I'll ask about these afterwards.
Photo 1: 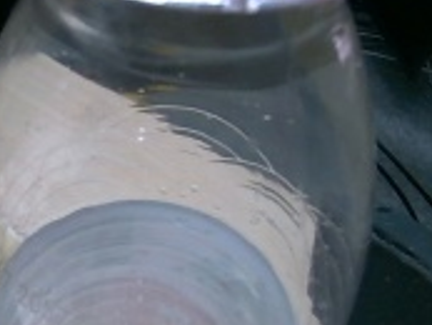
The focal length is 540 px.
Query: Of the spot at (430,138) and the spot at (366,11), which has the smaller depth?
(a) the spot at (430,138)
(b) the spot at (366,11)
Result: (a) the spot at (430,138)
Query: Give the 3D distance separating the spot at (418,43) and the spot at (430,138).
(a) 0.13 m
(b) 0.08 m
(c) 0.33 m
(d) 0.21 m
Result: (c) 0.33 m
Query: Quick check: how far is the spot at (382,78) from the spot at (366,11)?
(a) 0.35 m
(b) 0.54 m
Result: (a) 0.35 m
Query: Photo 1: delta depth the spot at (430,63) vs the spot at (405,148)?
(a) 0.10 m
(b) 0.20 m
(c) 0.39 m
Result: (c) 0.39 m
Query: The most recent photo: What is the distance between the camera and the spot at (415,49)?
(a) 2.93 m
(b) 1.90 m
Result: (b) 1.90 m
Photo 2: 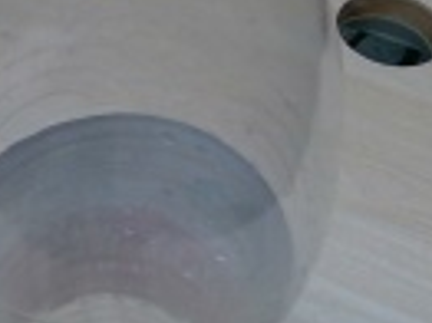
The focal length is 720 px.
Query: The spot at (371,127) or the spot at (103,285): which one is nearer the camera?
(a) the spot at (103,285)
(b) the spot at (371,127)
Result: (a) the spot at (103,285)
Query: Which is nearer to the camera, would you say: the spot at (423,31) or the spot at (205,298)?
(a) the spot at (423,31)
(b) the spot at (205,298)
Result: (b) the spot at (205,298)
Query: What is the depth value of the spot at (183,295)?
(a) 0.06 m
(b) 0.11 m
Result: (b) 0.11 m
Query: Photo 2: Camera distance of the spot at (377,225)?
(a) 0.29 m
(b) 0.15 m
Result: (a) 0.29 m
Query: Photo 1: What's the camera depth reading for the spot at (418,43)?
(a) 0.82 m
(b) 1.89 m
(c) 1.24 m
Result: (b) 1.89 m
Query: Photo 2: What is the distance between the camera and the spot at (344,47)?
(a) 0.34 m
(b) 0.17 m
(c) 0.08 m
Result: (a) 0.34 m
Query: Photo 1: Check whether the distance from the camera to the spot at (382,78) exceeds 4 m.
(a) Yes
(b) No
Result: (b) No
